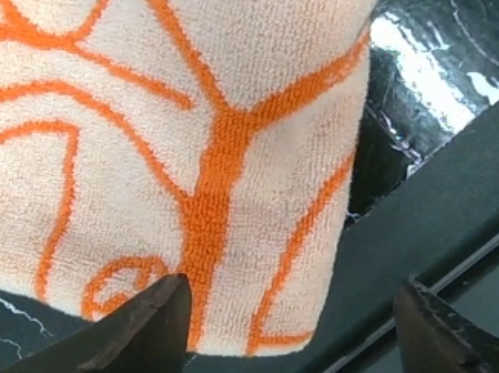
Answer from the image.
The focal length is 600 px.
the cloth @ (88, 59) left/right of gripper: left
the cloth offset from the gripper tips along pointing direction (cm): 7.1
